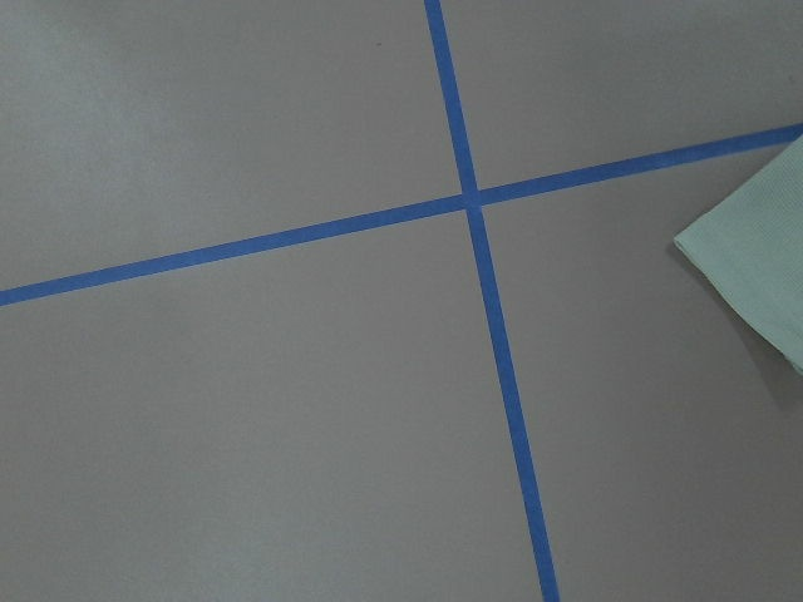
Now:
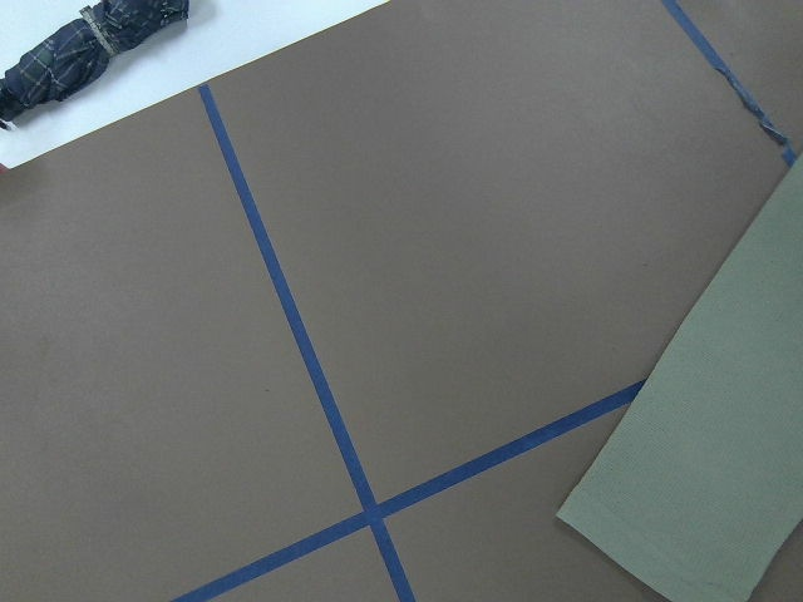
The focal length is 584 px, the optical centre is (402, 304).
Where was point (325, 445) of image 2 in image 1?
[434, 118]
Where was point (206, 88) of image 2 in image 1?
out of view
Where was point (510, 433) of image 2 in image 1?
[645, 145]
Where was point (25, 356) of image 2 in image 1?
out of view
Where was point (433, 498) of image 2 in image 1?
[542, 196]
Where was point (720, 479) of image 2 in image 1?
out of view
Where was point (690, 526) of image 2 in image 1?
out of view
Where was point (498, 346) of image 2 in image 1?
[659, 47]
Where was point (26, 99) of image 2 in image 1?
out of view
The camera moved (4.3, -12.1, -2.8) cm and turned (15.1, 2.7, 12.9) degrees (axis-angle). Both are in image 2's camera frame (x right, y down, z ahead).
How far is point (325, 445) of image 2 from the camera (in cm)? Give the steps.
Same point in image 1: (434, 118)
Lens distortion: small
Corrected for the turn = (434, 118) rotated by (-15.1, -2.7, -12.9) degrees = (382, 277)
Shift in y = 277 − 445 = -168 px
Pixels from centre = 277 − 304 = -27 px
Depth = (focal length × move down − pixels from centre × move ahead) / shift = (584 × (-12.1) − (-27) × (-2.8)) / (-168) = (-7066.4 − 75.6) / (-168) = -7142 / (-168) = 42.5 cm
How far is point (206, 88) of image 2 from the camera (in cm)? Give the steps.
Same point in image 1: out of view, so can't triangulate
Depth ≈ 52.4 cm
